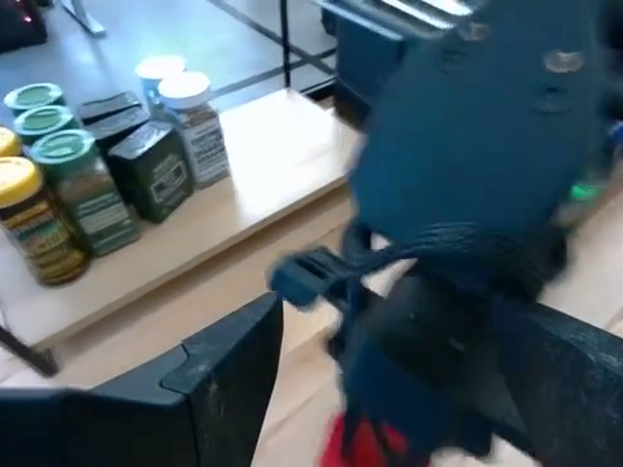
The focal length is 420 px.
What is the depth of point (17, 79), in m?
2.57
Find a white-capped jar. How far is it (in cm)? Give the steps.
Location: (184, 88)
Edge pixels: (179, 74), (215, 180)
Span in the image = sqrt((215 - 179)^2 + (180 - 74)^2) = 112 px
True span: about 10.9 cm
Depth = focal length * true span / span in the image = 420 * 10.9 / 112 = 40.9 cm
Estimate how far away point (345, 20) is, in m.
0.47
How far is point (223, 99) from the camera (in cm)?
246.0
